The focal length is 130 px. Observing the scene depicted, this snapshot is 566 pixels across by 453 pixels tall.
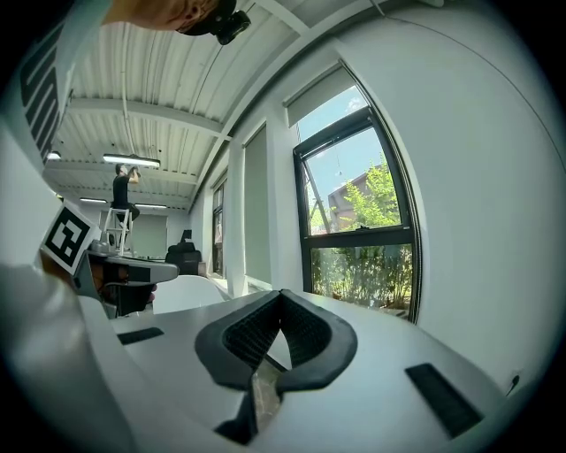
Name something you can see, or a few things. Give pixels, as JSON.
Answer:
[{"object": "ladder", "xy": [110, 226]}]

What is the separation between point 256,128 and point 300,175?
105.6cm

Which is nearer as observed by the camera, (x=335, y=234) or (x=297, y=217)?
(x=335, y=234)

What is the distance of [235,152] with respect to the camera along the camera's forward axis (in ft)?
5.74

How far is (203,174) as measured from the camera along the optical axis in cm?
274.6

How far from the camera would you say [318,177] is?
1.09 metres

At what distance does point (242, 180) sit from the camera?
1739 millimetres

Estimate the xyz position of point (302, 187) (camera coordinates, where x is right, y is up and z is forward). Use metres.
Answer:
(0.175, 0.306, 1.073)

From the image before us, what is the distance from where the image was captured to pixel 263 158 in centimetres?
140.3

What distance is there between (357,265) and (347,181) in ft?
1.99

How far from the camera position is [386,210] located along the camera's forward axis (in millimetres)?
693

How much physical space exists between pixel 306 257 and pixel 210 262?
271.8cm

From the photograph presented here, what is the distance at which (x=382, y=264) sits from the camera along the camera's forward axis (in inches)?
28.06

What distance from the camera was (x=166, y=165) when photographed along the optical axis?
2397 millimetres

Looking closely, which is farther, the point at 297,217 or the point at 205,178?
the point at 205,178

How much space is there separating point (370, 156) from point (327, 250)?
30.23 inches

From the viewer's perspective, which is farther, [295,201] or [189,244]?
[189,244]

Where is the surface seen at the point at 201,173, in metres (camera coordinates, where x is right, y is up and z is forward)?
(-1.855, 1.164, 2.723)
